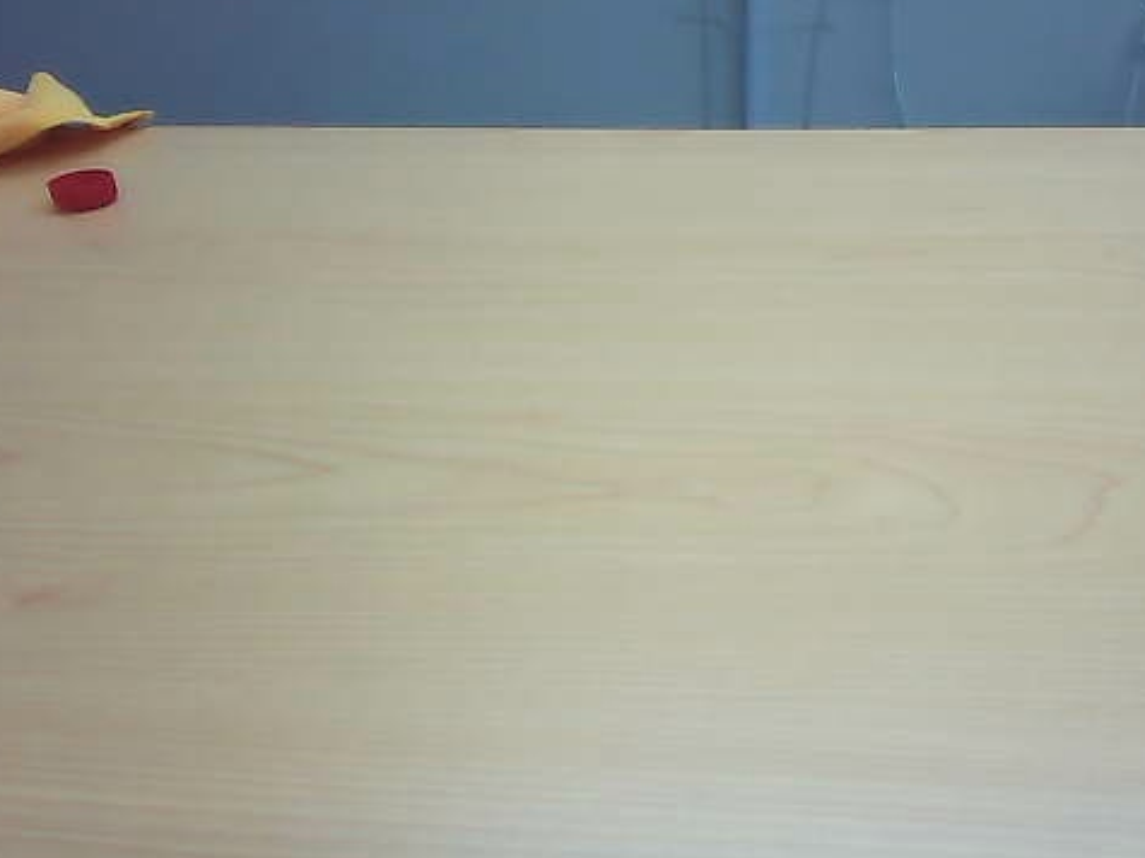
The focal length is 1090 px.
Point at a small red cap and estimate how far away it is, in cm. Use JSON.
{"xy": [85, 189], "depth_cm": 60.2}
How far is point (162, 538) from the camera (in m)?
0.356
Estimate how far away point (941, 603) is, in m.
0.321
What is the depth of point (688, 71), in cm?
184.1
